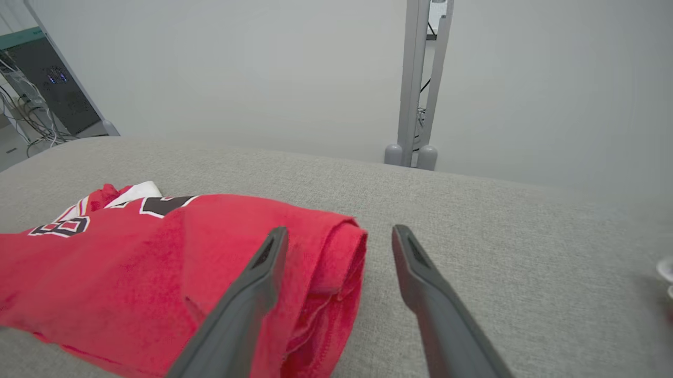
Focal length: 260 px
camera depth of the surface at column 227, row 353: 0.060 m
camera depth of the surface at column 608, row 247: 0.191 m
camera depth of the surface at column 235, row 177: 0.306 m
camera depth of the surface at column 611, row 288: 0.165 m
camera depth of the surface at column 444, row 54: 0.434 m
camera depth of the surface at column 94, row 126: 1.340 m
